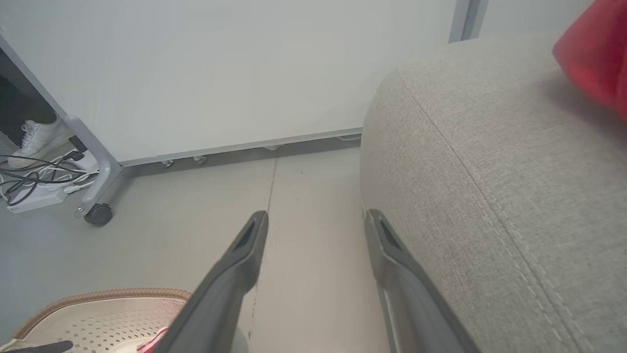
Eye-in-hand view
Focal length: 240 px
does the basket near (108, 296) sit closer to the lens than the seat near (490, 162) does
No.
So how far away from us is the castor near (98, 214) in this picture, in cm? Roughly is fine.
62 cm.
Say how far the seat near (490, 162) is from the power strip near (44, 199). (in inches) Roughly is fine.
44 in.
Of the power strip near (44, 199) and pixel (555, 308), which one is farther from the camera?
The power strip near (44, 199).
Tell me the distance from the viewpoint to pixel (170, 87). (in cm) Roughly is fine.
57 cm.
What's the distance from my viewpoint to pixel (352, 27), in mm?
511 mm.
